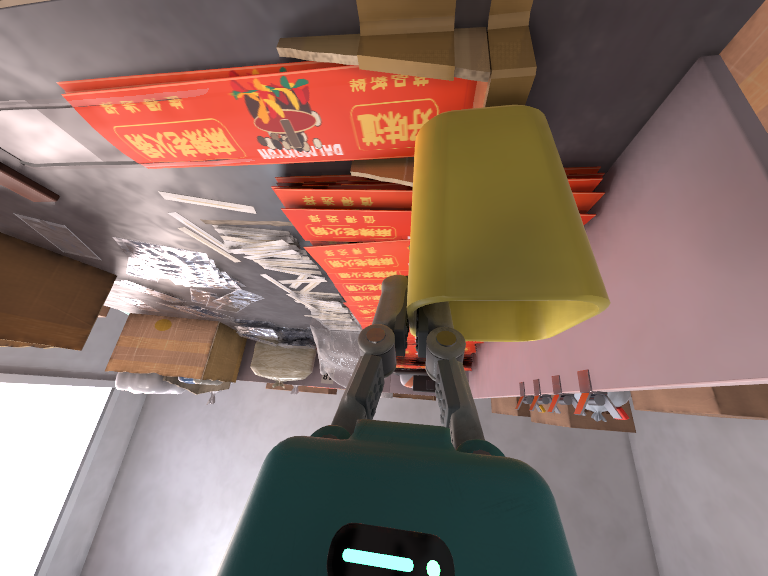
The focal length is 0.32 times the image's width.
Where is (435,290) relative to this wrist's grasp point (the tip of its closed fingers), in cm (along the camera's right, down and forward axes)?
(0.3, -0.6, -3.6)

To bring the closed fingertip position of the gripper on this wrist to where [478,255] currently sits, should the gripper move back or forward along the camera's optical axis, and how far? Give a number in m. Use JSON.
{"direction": "back", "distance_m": 0.034}

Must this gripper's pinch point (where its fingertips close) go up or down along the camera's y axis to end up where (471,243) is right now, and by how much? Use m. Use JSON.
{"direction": "up", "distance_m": 0.021}

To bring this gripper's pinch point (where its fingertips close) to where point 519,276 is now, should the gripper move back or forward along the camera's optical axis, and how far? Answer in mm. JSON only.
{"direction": "back", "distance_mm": 39}

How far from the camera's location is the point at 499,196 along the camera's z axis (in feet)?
0.306

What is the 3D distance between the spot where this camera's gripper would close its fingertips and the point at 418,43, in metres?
0.122

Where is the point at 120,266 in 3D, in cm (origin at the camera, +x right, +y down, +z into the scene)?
(-43.6, -3.6, 45.8)

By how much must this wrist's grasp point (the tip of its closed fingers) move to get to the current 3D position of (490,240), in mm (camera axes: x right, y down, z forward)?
(21, -22, -33)

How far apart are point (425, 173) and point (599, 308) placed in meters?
0.074

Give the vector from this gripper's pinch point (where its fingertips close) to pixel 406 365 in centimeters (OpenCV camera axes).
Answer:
(4.5, 19.4, 59.7)

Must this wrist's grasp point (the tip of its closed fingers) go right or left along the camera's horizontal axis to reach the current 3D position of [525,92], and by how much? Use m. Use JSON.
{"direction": "right", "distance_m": 0.050}

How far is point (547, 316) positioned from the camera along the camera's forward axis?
0.119 metres

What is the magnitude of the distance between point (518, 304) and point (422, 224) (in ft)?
0.233

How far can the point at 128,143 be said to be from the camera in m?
0.202

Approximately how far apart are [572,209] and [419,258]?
5.2 cm

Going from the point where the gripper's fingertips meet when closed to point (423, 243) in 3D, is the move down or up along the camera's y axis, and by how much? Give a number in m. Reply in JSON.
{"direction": "up", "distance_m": 0.022}

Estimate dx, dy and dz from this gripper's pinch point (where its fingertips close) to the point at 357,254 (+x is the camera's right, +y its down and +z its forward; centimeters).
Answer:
(-4.1, -4.3, 17.7)

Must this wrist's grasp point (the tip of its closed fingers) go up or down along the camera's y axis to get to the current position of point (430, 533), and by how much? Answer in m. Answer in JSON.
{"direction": "down", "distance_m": 0.032}

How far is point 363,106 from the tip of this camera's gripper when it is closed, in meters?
0.129

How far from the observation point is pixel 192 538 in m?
1.981
